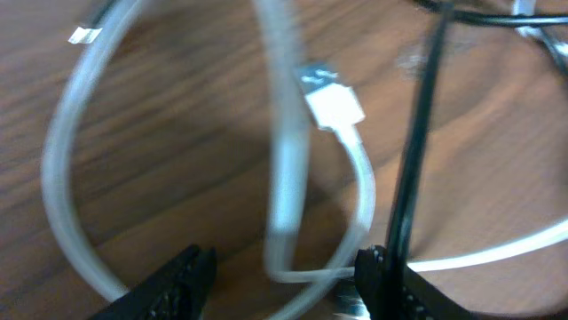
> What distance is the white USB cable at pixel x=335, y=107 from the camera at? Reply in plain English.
Close to 11.1 cm.
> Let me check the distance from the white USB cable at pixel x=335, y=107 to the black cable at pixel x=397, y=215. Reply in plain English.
Just about 4.7 cm.
